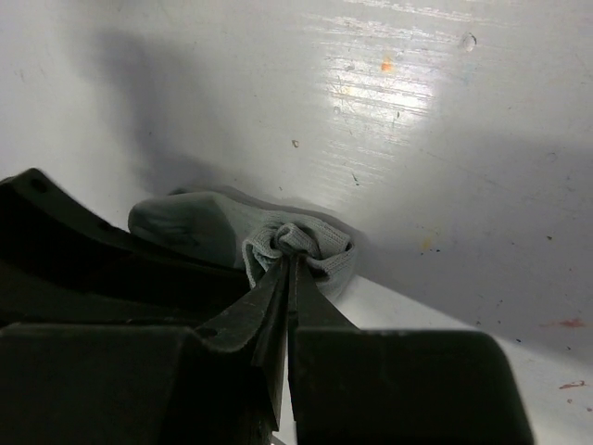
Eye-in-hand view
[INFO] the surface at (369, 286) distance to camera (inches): 5.8
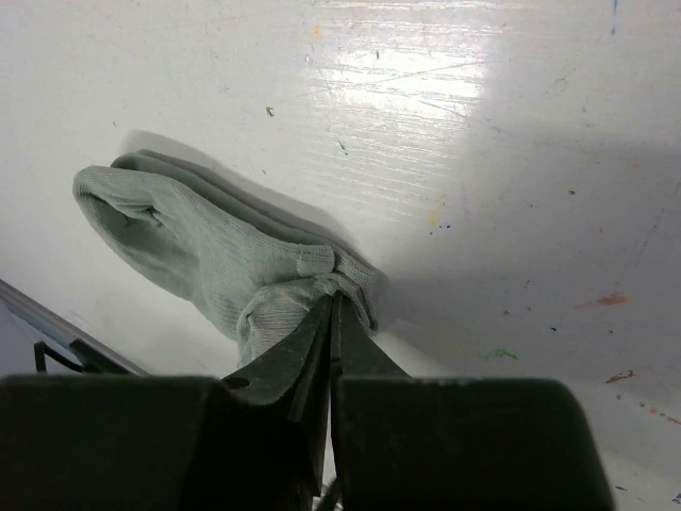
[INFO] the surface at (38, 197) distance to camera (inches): 10.7
